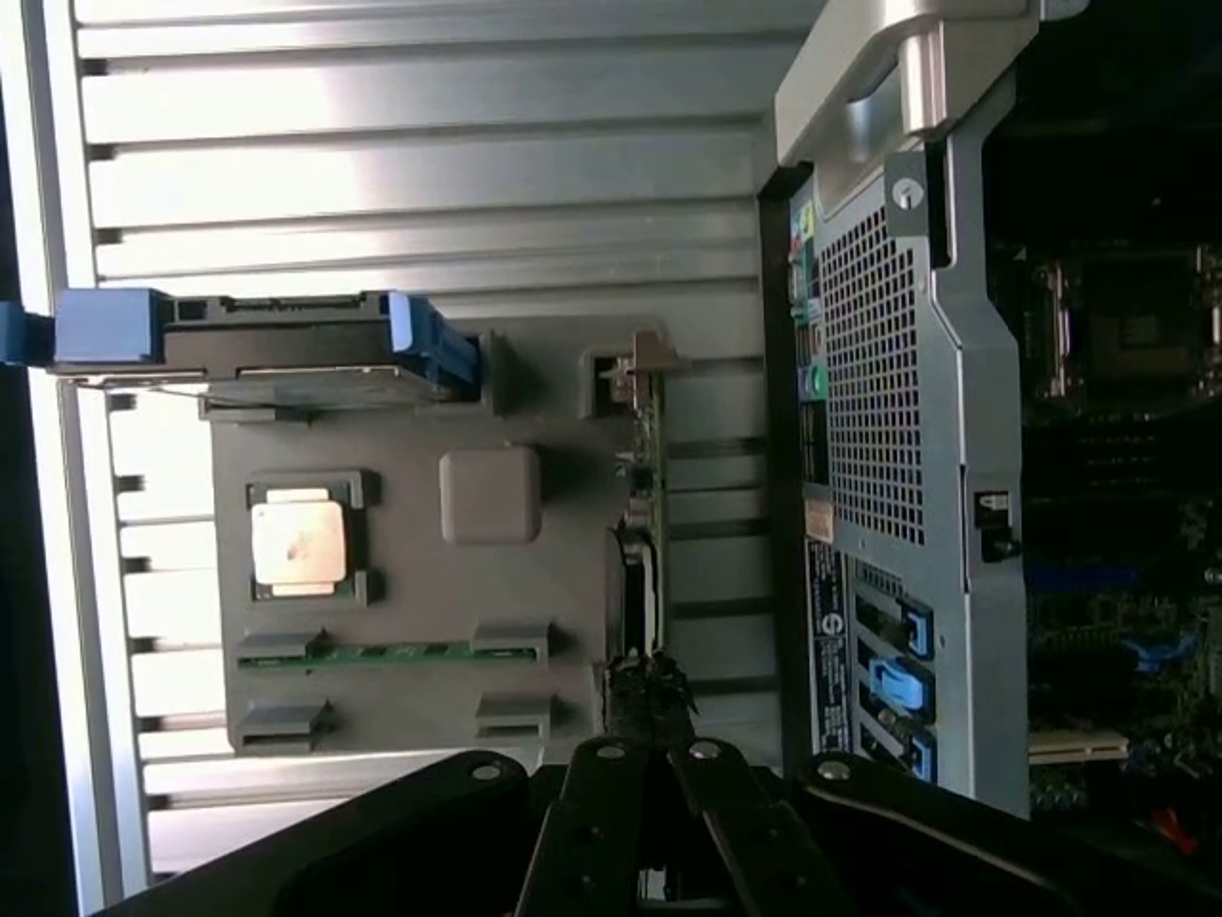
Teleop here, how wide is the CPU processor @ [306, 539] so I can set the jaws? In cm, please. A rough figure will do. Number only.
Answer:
5
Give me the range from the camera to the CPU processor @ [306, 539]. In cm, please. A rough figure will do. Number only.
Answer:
35
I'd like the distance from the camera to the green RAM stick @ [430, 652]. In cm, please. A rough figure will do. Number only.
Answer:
35
